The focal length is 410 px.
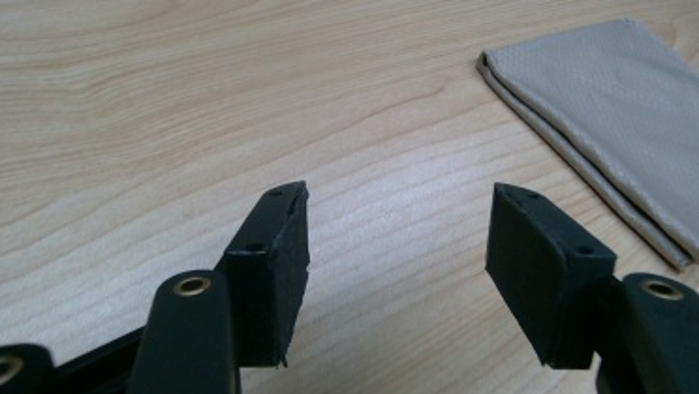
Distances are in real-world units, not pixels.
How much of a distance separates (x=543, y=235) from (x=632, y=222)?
109 millimetres

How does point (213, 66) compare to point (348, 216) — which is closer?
point (348, 216)

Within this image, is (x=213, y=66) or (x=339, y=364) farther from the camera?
(x=213, y=66)

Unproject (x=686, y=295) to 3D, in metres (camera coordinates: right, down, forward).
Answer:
(0.053, 0.016, 0.063)

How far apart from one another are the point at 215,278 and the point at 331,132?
10.3 cm

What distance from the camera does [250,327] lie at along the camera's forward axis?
0.229ft

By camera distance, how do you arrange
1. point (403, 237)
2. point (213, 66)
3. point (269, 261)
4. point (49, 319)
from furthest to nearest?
point (213, 66) → point (403, 237) → point (49, 319) → point (269, 261)

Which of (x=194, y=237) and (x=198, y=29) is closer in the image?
(x=194, y=237)

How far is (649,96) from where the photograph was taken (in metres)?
0.205

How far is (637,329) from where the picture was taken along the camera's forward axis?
5.8 cm

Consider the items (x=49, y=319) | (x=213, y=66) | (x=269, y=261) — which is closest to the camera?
(x=269, y=261)

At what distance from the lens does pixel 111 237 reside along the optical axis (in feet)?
0.413

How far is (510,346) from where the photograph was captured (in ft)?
0.409

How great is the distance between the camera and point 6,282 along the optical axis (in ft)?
0.377

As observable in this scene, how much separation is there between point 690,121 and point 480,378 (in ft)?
0.592

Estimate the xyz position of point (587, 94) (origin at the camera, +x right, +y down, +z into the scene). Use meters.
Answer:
(0.118, -0.051, 0.198)

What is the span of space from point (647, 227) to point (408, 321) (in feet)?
0.339

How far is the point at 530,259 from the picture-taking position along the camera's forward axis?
79 mm

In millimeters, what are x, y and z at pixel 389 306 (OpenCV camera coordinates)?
(13, 34, 126)

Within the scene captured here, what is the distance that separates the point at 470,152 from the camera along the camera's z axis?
0.167 m

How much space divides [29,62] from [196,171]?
0.085 metres

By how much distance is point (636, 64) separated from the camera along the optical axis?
21.7 centimetres
